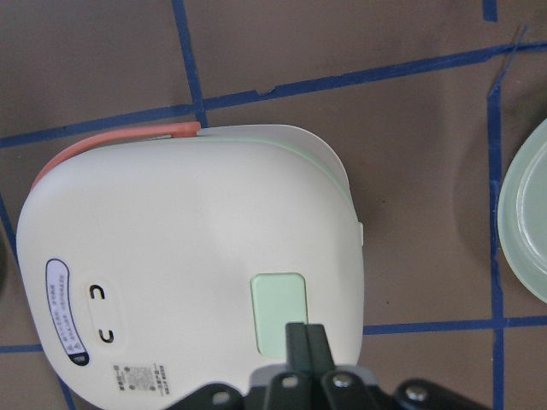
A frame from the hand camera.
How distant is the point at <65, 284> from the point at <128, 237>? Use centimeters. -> approx. 4.6 centimeters
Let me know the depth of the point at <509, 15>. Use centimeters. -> approx. 29.6 centimeters
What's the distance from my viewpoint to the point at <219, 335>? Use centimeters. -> approx. 19.5 centimeters
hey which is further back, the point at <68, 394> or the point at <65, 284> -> the point at <68, 394>
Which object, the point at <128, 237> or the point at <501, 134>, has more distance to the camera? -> the point at <501, 134>
